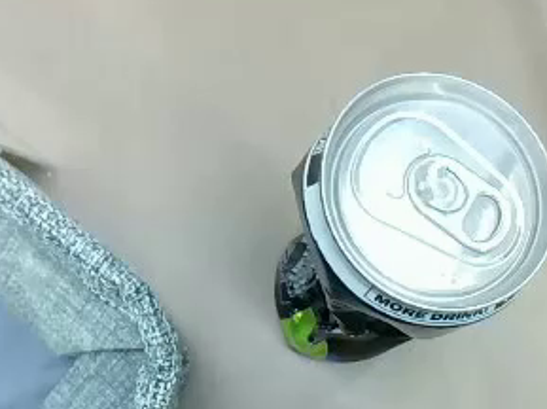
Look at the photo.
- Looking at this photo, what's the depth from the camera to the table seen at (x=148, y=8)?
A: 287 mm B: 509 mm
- A: 287 mm
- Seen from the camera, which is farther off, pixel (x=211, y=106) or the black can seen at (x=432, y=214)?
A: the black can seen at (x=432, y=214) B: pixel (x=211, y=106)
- B: pixel (x=211, y=106)
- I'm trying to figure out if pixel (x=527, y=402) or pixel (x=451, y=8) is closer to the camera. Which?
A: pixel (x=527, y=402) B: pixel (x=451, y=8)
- A: pixel (x=527, y=402)
